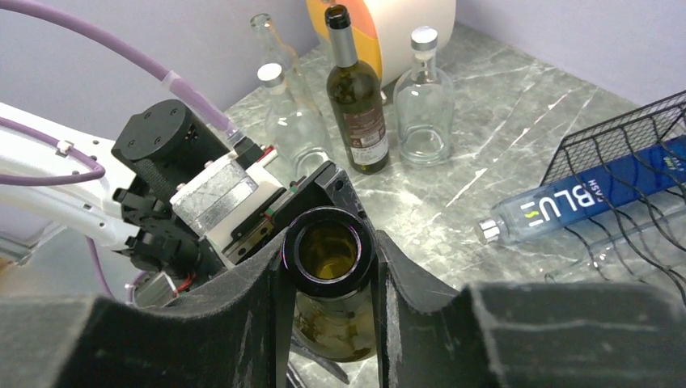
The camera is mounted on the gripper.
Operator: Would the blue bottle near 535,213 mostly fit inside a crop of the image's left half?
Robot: no
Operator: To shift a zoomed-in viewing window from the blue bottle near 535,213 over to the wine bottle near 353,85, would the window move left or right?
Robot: left
